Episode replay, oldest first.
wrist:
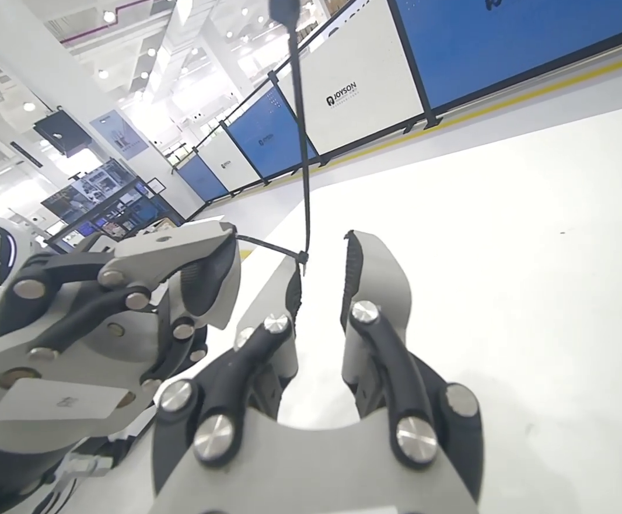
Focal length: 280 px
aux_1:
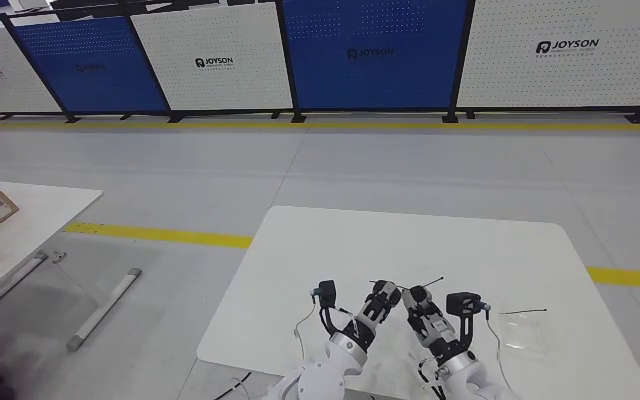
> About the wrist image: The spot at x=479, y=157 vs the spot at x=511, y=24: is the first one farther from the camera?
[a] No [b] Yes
a
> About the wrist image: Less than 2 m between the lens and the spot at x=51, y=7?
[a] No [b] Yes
a
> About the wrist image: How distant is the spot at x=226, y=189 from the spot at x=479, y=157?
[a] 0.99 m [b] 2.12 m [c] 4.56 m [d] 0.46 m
c
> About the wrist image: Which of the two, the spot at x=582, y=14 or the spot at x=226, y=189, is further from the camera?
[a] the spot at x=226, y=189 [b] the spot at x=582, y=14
a
